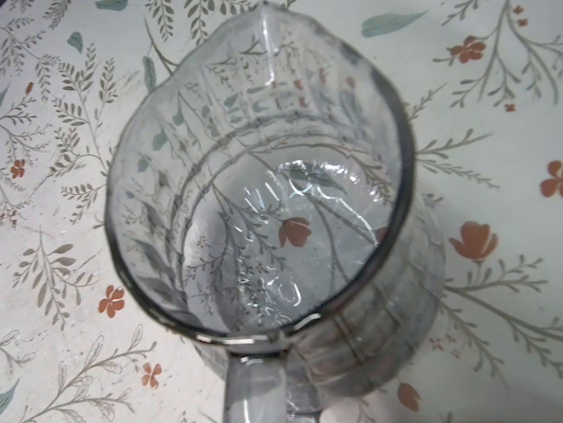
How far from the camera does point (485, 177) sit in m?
0.174

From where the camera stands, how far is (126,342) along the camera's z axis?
18.1 cm

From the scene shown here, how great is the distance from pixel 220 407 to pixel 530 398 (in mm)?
120

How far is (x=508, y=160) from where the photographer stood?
175 mm

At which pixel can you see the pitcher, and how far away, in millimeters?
[257, 186], 196 millimeters

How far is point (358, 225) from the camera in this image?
178 mm

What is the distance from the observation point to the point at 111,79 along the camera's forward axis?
0.817 ft

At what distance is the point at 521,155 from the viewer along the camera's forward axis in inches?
6.87

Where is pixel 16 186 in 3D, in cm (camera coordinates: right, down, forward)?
(-18.3, -1.7, 23.8)

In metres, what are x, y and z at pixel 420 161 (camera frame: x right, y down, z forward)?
(0.061, -0.020, 0.183)

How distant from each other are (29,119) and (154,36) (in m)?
0.108

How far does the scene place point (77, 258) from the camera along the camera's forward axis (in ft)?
0.677

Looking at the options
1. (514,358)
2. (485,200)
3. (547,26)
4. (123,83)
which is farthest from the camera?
(123,83)

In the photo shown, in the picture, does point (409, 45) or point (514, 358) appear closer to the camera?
point (514, 358)

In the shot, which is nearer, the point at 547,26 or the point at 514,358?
the point at 514,358

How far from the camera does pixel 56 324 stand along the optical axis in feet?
0.635

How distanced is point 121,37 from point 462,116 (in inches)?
8.66

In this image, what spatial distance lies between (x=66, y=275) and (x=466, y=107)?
22.4 cm
